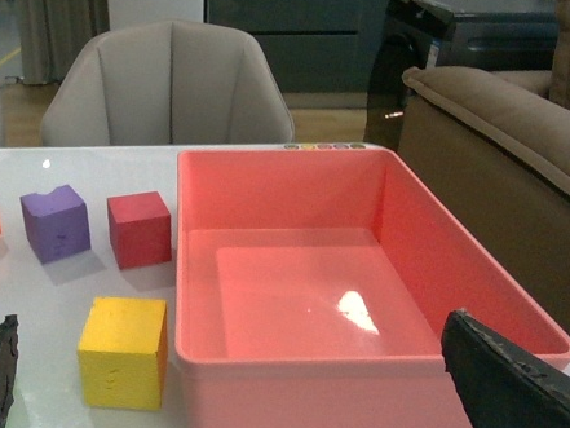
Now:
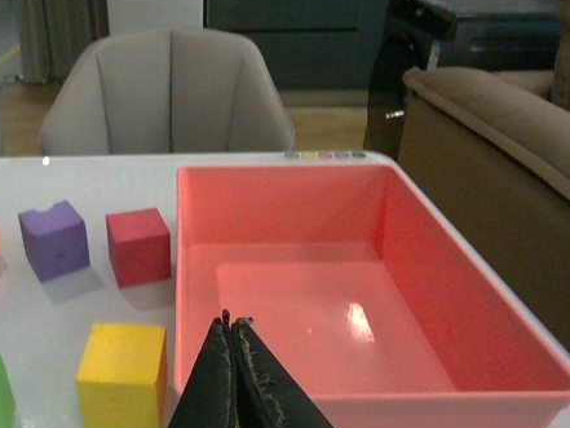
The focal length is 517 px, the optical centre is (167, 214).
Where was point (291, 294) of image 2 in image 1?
[290, 276]
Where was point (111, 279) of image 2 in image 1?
[112, 262]
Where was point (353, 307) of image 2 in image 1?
[351, 288]
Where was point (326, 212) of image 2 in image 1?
[325, 197]
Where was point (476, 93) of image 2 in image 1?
[474, 91]
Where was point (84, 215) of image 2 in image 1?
[86, 198]
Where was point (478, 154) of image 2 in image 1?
[477, 151]
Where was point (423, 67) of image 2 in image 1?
[422, 67]
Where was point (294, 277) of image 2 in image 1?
[293, 260]
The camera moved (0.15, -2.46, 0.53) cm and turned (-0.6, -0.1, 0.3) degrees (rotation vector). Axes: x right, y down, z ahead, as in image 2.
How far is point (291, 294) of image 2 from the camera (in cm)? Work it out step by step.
Same point in image 1: (290, 276)
Lens distortion: small
Corrected for the turn = (290, 276) rotated by (0.6, 0.1, -0.3) degrees = (291, 270)
Parallax in y = 270 - 294 = -24 px
Pixels from centre = 270 - 214 = 56 px
Depth = (focal length * move down - pixels from centre * move ahead) / parallax = (517 * (-2.46) - 56 * 0.53) / (-24) = (-1271.82 - 29.68) / (-24) = -1301.5 / (-24) = 54.2 cm
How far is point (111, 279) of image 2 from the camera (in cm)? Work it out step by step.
Same point in image 1: (112, 262)
Lens distortion: small
Corrected for the turn = (112, 262) rotated by (0.6, 0.1, -0.3) degrees = (113, 257)
Parallax in y = 257 - 279 = -22 px
Pixels from centre = 257 - 214 = 43 px
Depth = (focal length * move down - pixels from centre * move ahead) / parallax = (517 * (-2.46) - 43 * 0.53) / (-22) = (-1271.82 - 22.79) / (-22) = -1294.61 / (-22) = 58.8 cm
